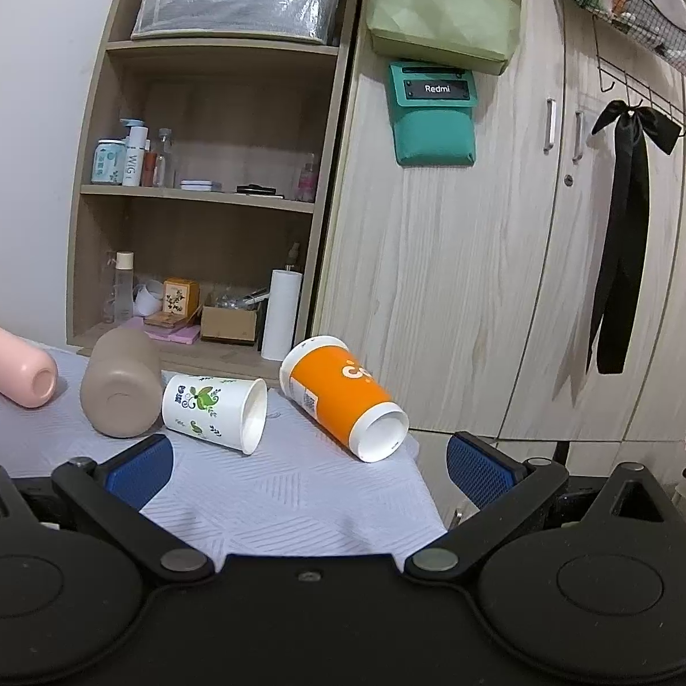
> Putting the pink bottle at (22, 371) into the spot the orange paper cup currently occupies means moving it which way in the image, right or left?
right
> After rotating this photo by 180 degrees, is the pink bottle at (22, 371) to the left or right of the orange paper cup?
right
